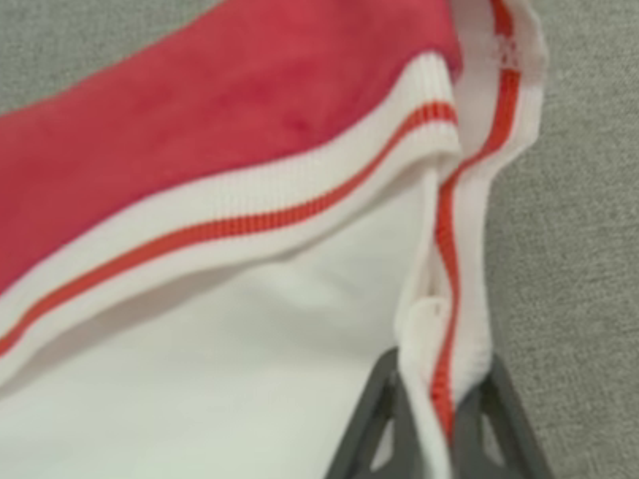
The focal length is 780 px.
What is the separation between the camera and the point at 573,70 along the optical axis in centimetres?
18.6

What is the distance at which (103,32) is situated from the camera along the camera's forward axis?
223 millimetres

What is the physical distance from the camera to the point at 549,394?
0.136m

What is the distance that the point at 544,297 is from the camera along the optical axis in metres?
0.149

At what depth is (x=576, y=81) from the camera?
18.4 cm

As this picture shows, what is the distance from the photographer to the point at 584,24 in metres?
0.196

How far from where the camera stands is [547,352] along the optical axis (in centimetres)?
14.1

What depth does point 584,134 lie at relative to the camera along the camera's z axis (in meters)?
0.173
